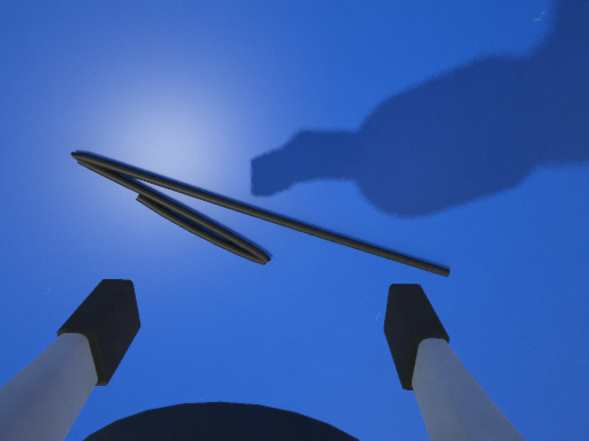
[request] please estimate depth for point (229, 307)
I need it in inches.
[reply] 9.2 inches
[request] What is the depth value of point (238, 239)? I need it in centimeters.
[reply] 21.2 centimeters
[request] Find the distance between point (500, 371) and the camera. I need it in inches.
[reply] 9.7 inches
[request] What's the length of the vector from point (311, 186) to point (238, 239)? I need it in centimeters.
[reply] 5.1 centimeters
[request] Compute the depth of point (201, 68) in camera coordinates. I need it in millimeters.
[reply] 182 millimeters
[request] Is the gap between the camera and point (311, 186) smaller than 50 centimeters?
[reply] Yes
